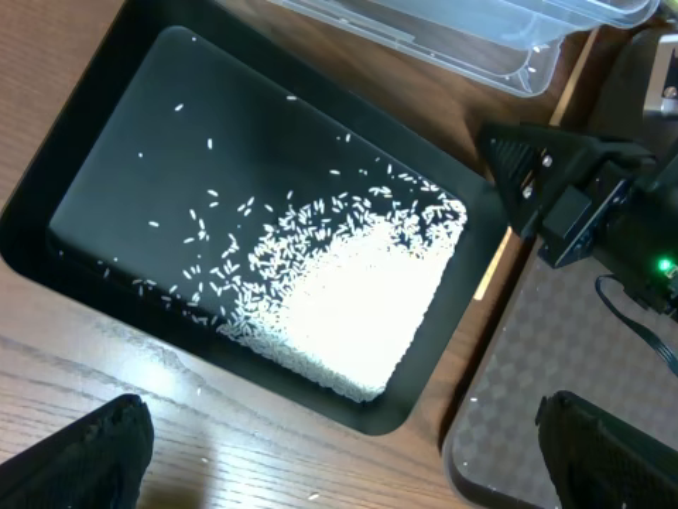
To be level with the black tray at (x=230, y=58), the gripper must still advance 26.0 cm.
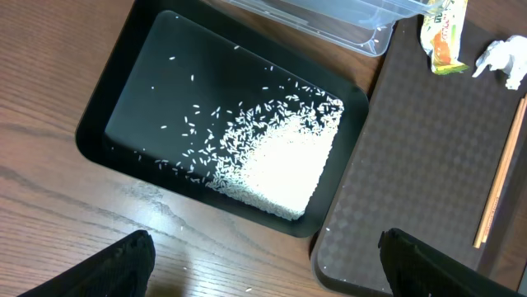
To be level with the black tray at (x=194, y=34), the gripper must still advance 25.9 cm.
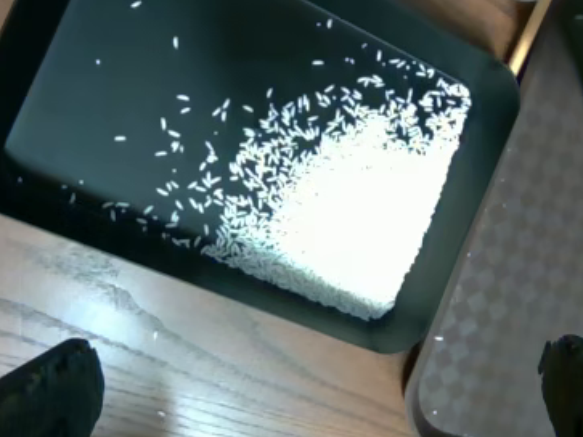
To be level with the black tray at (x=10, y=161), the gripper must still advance 19.5 cm.
